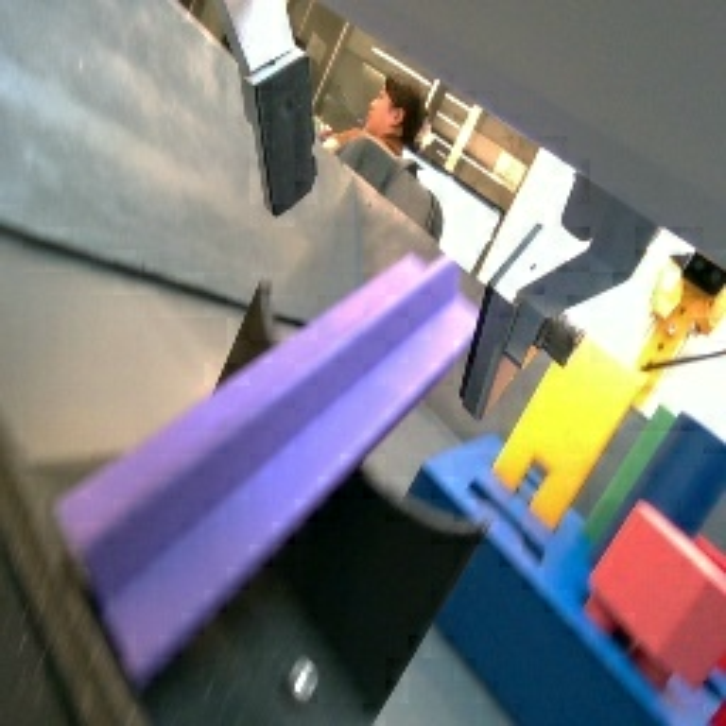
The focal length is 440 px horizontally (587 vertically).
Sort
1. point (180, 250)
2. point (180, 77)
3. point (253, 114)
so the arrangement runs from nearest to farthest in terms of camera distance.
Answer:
1. point (253, 114)
2. point (180, 250)
3. point (180, 77)

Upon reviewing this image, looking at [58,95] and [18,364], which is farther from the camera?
[58,95]

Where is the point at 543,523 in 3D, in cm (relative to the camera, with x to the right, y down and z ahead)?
(13.3, 8.5, 31.0)

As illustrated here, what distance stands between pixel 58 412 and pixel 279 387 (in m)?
0.111

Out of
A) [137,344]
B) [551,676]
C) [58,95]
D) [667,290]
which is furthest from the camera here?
[667,290]

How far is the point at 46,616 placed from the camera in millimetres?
86

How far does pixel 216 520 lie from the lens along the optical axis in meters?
0.119

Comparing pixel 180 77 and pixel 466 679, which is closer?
pixel 466 679

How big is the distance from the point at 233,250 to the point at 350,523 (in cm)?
29.7

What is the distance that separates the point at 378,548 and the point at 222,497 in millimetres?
64

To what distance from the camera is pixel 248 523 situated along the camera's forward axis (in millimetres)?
119

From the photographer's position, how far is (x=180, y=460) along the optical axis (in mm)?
115

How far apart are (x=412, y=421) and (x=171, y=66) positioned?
0.353 metres

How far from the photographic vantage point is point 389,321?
158 mm

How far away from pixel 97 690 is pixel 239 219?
38.1 centimetres

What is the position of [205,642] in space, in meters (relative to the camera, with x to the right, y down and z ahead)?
(-0.047, 0.066, 0.139)

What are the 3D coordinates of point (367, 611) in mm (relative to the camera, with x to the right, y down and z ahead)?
(5, 68, 161)

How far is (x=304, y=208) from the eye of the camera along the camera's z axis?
537 mm

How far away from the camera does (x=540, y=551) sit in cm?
26.7

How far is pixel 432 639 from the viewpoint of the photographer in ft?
0.748

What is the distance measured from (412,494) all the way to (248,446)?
141 mm

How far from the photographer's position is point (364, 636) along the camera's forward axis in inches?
6.34

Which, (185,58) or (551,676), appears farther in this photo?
(185,58)
